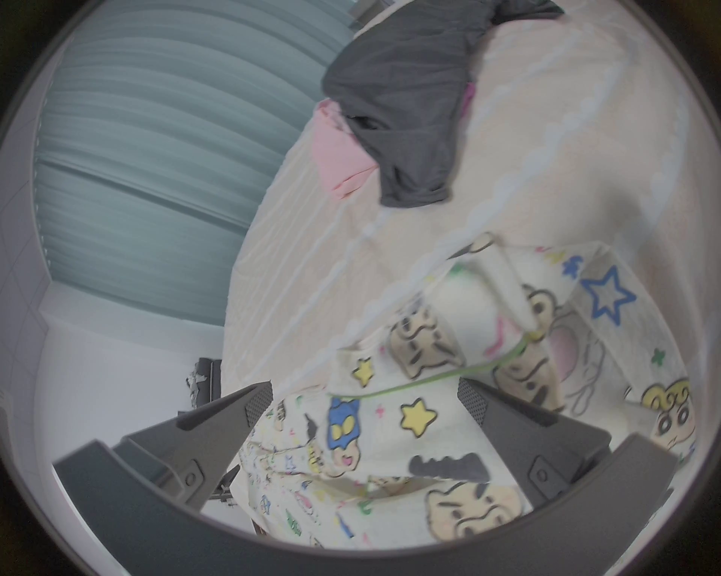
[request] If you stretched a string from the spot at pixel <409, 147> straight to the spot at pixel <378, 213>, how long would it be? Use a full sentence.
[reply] Measured in 3D, the distance from the spot at pixel <409, 147> to the spot at pixel <378, 213> is 7.3 cm.
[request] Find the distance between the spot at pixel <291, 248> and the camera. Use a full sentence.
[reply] The z-distance from the camera to the spot at pixel <291, 248> is 36.8 cm.
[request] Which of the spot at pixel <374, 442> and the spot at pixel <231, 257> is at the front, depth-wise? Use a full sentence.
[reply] Depth-wise, of the spot at pixel <374, 442> and the spot at pixel <231, 257>, the nearer is the spot at pixel <374, 442>.
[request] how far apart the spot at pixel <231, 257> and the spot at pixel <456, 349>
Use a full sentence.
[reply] The real-world distance between the spot at pixel <231, 257> and the spot at pixel <456, 349> is approximately 196.3 cm.
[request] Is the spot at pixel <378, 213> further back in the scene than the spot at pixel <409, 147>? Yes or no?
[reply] yes
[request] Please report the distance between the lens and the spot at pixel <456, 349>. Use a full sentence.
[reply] The spot at pixel <456, 349> is at a depth of 9.3 cm.
